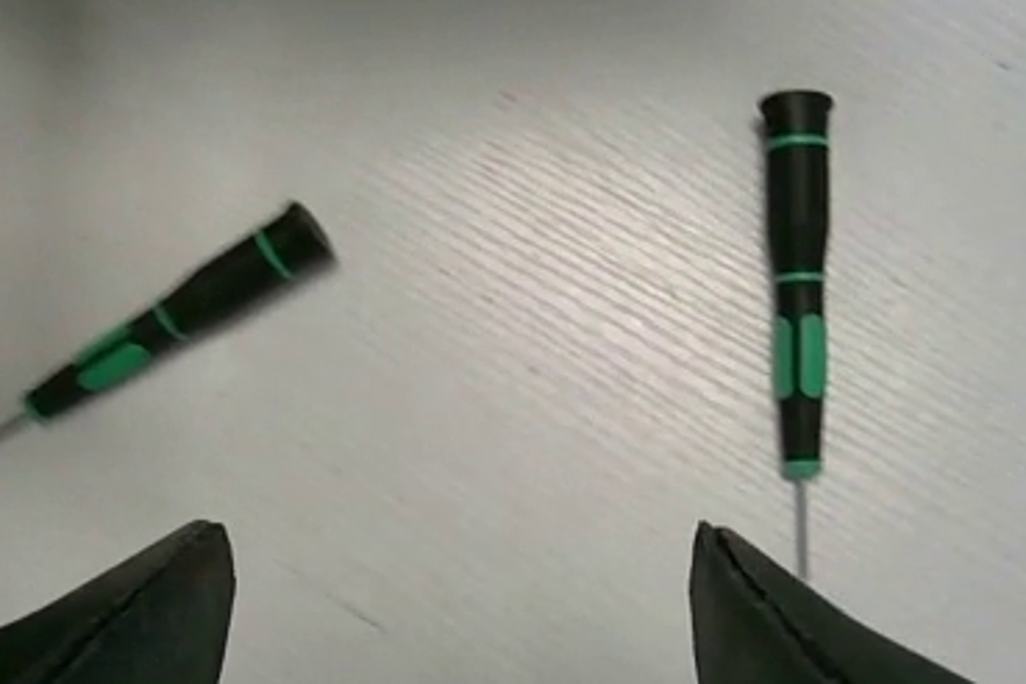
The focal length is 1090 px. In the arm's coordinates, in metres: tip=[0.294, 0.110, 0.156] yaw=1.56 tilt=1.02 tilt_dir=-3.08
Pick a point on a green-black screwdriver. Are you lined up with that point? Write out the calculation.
Green-black screwdriver: at (290, 246)
Spot straight below the gripper: (543, 561)
Error right in the picture ≈ -0.067 m
Error up in the picture ≈ 0.083 m
Picture right, in the arm's axes = (cos(yaw), sin(yaw)) = (cos(1.56), sin(1.56)) = (0.011, 1.000)
Picture up, in the arm's axes = (-sin(yaw), cos(yaw)) = (-1.000, 0.011)
Move = error right * picture right + error up * picture up = -0.067 * (0.011, 1.000) + 0.083 * (-1.000, 0.011) = (-0.084, -0.066) m
Goal = tip + move = (0.294, 0.110) + (-0.084, -0.066) = (0.210, 0.044) m
Distance to move = sqrt((-0.084)^2 + (-0.066)^2) = 0.107 m
Lined up (within 0.02 m)? 0.107 >= 0.02, so no
